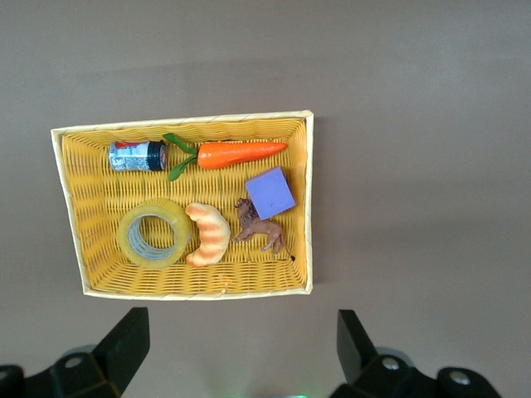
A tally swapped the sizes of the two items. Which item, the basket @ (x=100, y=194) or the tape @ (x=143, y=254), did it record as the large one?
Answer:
The tape
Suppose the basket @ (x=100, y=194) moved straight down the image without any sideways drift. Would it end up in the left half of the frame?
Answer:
Yes
